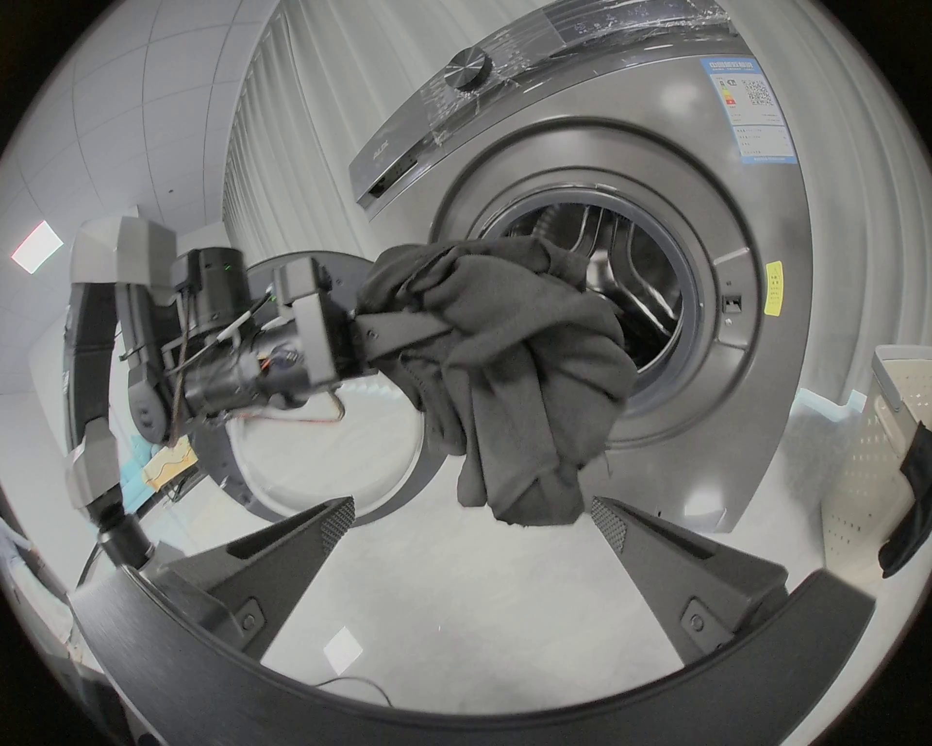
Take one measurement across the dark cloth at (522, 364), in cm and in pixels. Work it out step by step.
Actual size ≈ 12.8 cm
Endpoints: (425, 414), (615, 317)
Size in pixels = √((615 − 425)² + (414 − 317)²) = 213 px
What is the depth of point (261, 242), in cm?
179.2
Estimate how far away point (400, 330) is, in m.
0.153
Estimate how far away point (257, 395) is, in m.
0.131
